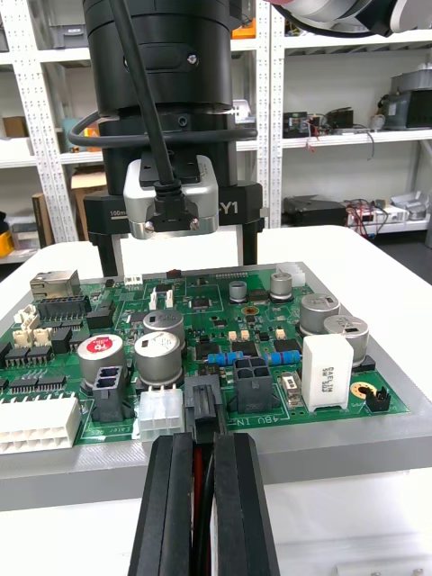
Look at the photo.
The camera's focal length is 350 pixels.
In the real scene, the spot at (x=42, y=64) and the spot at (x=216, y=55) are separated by 2.36 meters, point to point.
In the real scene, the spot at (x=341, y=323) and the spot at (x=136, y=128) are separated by 0.16 meters, point to point.
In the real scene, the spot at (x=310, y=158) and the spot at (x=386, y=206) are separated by 0.64 meters, point to point.
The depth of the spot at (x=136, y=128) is 0.21 meters.
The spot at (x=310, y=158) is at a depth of 2.54 meters.
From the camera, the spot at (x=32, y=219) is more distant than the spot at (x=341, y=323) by 2.24 meters.
